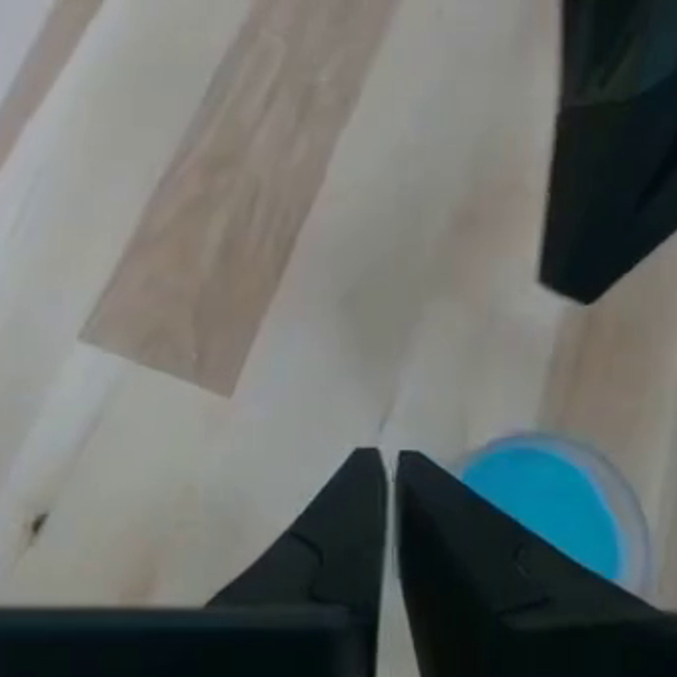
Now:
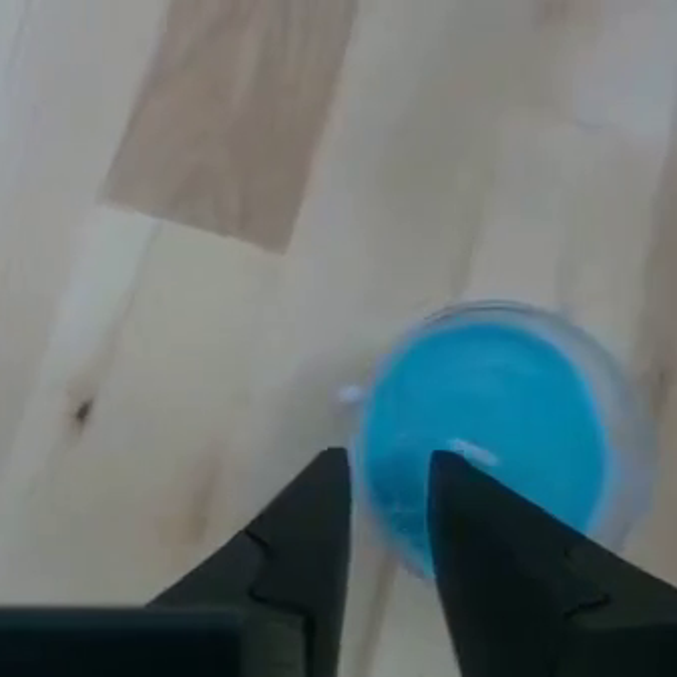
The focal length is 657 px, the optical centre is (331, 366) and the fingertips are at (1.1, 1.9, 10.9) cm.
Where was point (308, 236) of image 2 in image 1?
[253, 383]
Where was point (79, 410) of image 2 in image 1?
[34, 522]
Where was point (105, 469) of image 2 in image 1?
[50, 575]
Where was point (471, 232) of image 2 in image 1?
[393, 385]
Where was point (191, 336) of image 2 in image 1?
[142, 462]
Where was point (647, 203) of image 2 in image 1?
[539, 375]
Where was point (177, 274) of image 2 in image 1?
[137, 408]
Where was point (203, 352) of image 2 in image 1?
[151, 477]
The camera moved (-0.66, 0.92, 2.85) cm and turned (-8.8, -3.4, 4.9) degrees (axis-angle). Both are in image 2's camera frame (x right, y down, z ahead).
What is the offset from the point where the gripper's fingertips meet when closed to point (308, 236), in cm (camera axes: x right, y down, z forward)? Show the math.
Same point in image 1: (253, 383)
Lens distortion: small
With the camera's turn undone = (253, 383) rotated by (8.8, 3.4, -4.9) degrees = (289, 287)
Parallax in y = 287 − 236 = 51 px
Pixels from centre = 287 − 366 = -79 px
Depth = (focal length × move down − pixels from centre × move ahead) ÷ parallax = (657 × 0.92 − (-79) × 2.85) ÷ 51 = (604.44 − (-225.15)) ÷ 51 = 829.59 ÷ 51 = 16.3 cm
Right of the camera = (x − centre x) × depth ÷ focal length = (308 − 331) × 16.3 ÷ 657 = -0.6 cm
Down from the camera = (y − centre y) × depth ÷ focal length = (236 − 366) × 16.3 ÷ 657 = -3.2 cm
From the fingertips = (right, down, depth) − fingertips = (-0.6, -3.2, 16.3) − (1.1, 1.9, 10.9) = (-1.7, -5.1, 5.4) cm
Would the fingertips close on that exact spot? no
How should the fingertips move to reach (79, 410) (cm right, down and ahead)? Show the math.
Same point in image 1: (34, 522)
Lens distortion: small
With the camera's turn undone = (34, 522) rotated by (8.8, 3.4, -4.9) degrees = (96, 438)
Parallax in y = 438 − 410 = 28 px
Pixels from centre = 438 − 366 = 72 px
Depth = (focal length × move down − pixels from centre × move ahead) ÷ parallax = (657 × 0.92 − 72 × 2.85) ÷ 28 = (604.44 − 205.2) ÷ 28 = 399.24 ÷ 28 = 14.3 cm
Right of the camera = (x − centre x) × depth ÷ focal length = (79 − 331) × 14.3 ÷ 657 = -5.5 cm
Down from the camera = (y − centre y) × depth ÷ focal length = (410 − 366) × 14.3 ÷ 657 = 1.0 cm
From the fingertips = (right, down, depth) − fingertips = (-5.5, 1.0, 14.3) − (1.1, 1.9, 10.9) = (-6.6, -0.9, 3.4) cm
Would the fingertips close on that exact spot? no
